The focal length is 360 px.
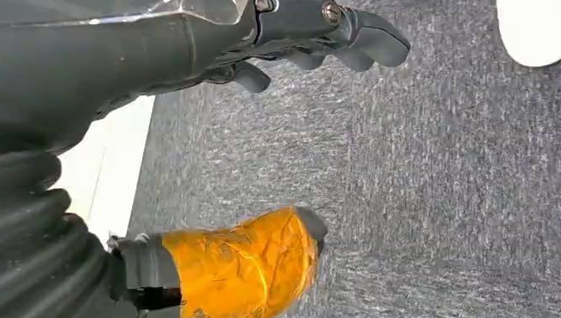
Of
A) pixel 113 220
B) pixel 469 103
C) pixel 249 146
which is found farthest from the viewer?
pixel 113 220

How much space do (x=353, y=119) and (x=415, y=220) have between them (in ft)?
0.76

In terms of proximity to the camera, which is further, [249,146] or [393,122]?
[249,146]

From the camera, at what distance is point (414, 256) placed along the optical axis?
0.54 m

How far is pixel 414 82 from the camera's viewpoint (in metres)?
0.61

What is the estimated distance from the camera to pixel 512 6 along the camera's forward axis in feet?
1.59

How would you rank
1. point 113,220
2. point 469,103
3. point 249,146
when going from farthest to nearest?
point 113,220
point 249,146
point 469,103

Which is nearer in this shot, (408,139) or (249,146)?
(408,139)

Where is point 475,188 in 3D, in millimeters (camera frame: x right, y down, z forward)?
(286, 44, 498)

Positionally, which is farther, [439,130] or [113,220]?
[113,220]

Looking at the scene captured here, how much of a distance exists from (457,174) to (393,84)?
209mm

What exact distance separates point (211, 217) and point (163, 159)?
33.2 centimetres

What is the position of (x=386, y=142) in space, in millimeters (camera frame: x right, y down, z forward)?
(189, -29, 621)

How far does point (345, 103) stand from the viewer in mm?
706

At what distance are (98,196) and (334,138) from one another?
0.97m

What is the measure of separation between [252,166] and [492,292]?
1.827ft

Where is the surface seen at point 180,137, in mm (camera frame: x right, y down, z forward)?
(-299, -64, 1116)

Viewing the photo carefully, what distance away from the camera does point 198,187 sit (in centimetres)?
99.5

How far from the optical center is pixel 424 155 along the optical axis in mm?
566

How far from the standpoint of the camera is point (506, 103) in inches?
19.49

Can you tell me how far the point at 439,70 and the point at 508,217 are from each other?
0.869ft

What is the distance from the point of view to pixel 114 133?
133.0 centimetres

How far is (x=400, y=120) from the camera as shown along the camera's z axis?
2.005ft
